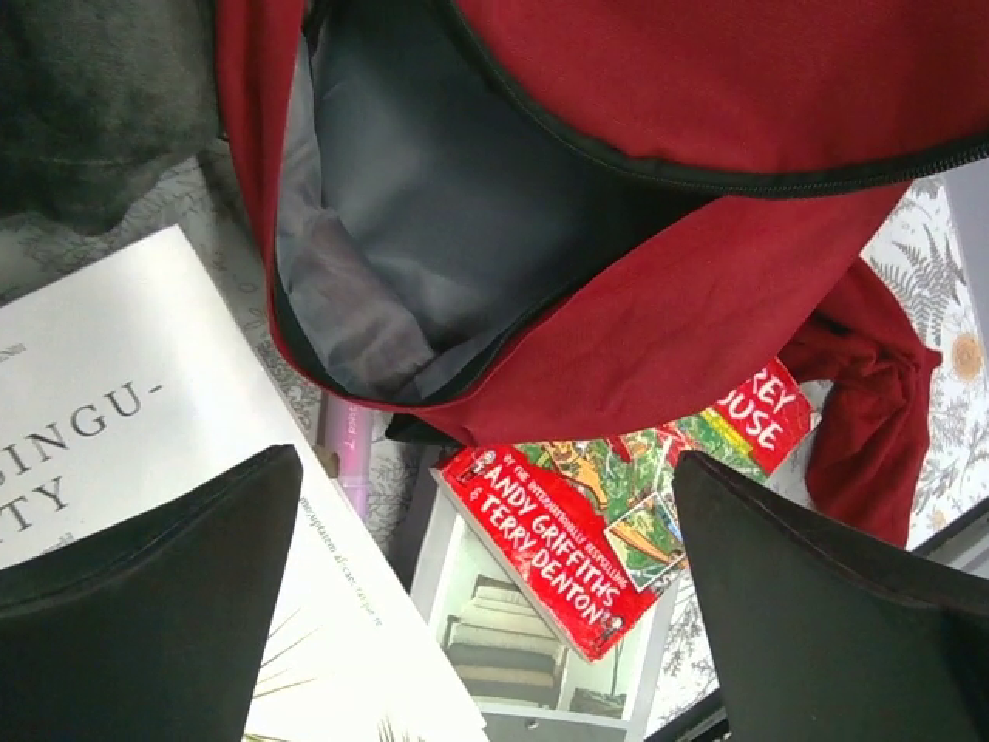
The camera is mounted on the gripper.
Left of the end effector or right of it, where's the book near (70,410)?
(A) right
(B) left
(B) left
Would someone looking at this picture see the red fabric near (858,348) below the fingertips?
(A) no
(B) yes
(A) no
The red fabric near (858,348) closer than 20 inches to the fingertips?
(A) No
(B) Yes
(B) Yes
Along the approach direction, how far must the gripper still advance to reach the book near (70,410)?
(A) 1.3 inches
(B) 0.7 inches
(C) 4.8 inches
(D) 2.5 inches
(D) 2.5 inches
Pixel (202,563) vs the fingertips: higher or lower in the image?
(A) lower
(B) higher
(A) lower
